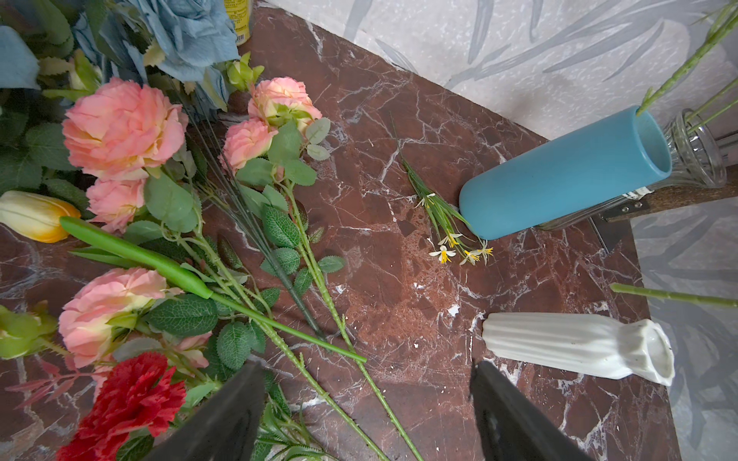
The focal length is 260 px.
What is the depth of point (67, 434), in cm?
20.0
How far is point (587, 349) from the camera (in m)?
0.262
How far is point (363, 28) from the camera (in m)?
0.416
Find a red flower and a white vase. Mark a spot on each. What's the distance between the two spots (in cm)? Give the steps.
Red flower: at (139, 400), depth ≈ 15.6 cm
White vase: at (580, 343), depth ≈ 26.8 cm
Gap across the image ≈ 36.0 cm
Depth gap = 26.8 - 15.6 = 11.2 cm
Distance = sqrt(gap across the image^2 + depth gap^2) = sqrt(36.0^2 + 11.2^2) = 37.7 cm
